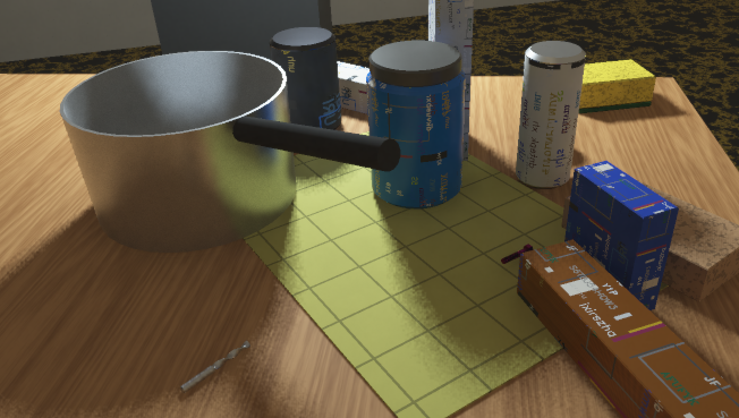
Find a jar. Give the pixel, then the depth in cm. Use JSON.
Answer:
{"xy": [418, 120], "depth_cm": 56.5}

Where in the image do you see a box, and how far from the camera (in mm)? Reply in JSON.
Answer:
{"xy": [621, 227], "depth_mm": 455}

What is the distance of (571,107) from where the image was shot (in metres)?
0.592

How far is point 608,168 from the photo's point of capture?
1.603 ft

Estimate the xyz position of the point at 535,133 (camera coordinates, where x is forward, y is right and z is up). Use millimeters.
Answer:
(608, 155, 71)

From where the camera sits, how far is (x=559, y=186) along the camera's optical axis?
0.636 m

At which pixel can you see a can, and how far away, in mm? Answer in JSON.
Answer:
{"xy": [309, 75], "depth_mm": 720}

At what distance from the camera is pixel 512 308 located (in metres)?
0.498

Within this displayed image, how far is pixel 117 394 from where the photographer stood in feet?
1.469

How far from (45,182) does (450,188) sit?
0.429 m

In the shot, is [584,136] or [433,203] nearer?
[433,203]

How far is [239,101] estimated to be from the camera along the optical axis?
0.702m

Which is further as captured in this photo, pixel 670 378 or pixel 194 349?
pixel 194 349

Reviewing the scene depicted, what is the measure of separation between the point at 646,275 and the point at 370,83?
0.906 feet

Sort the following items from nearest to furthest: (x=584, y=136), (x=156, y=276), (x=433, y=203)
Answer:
(x=156, y=276) < (x=433, y=203) < (x=584, y=136)

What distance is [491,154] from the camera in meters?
0.708

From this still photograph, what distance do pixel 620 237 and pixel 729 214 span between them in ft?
0.658

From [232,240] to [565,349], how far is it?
0.298 metres

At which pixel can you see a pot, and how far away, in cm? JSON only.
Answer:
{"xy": [198, 165], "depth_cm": 53.8}

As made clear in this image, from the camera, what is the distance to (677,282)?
1.649 feet

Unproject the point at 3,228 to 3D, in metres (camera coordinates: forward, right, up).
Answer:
(0.630, -0.348, -0.018)
